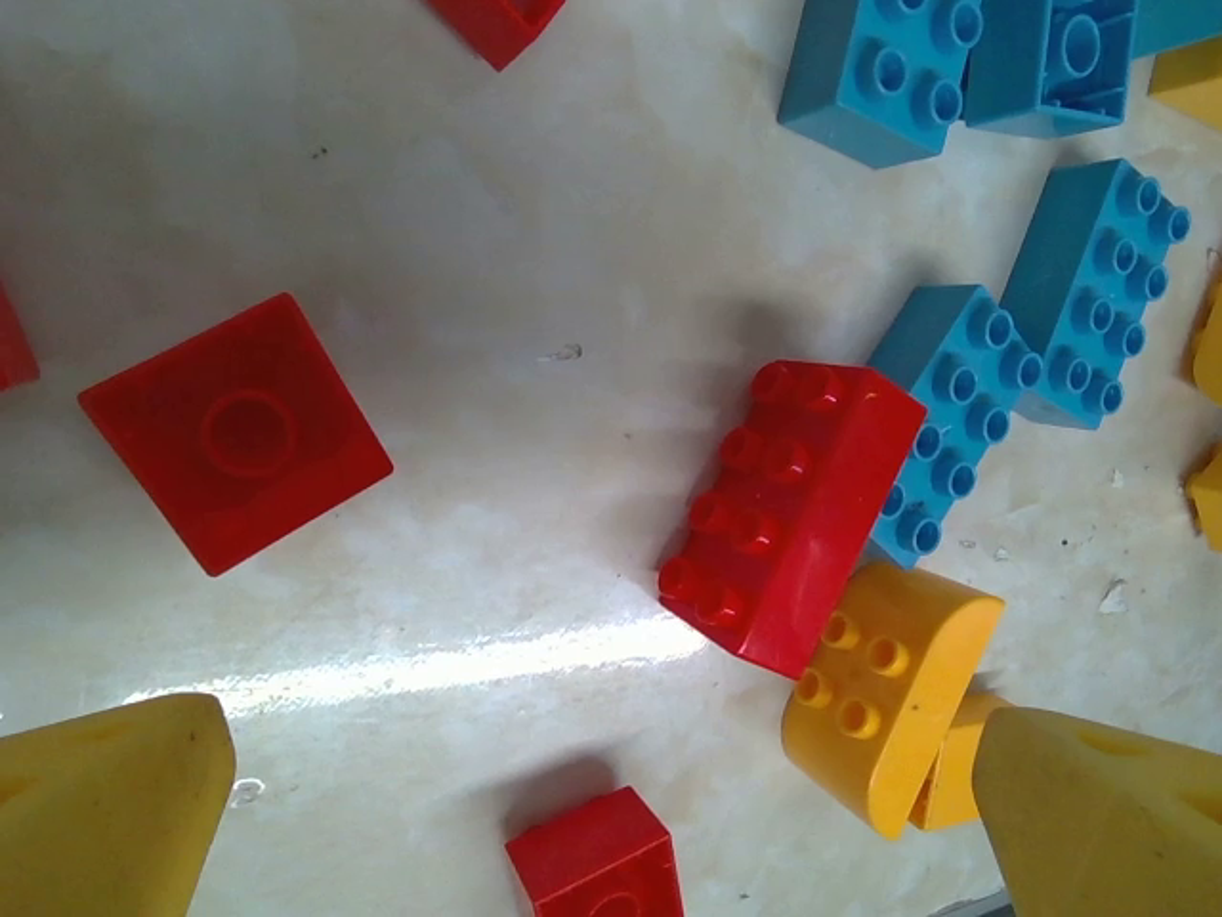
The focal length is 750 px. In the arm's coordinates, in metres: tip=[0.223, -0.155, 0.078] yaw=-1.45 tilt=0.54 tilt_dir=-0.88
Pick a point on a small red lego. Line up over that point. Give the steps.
Small red lego: pixel (600, 860)
Going straight down, the gripper lands at: (454, 582)
Error right in the picture ~ 0.023 m
Error up in the picture ~ -0.057 m
Picture right, in the arm's axes = (cos(yaw), sin(yaw)) = (cos(-1.45), sin(-1.45)) = (0.121, -0.993)
Picture up, in the arm's axes = (-sin(yaw), cos(yaw)) = (0.993, 0.121)
Move = error right * picture right + error up * picture up = 0.023 * (0.121, -0.993) + (-0.057) * (0.993, 0.121) = (-0.054, -0.030) m
Goal = tip + move = (0.223, -0.155) + (-0.054, -0.030) = (0.169, -0.185) m
Distance to move = sqrt((-0.054)**2 + (-0.030)**2) = 0.062 m
Already lined up (within 0.02 m)? 0.062 >= 0.02, so no
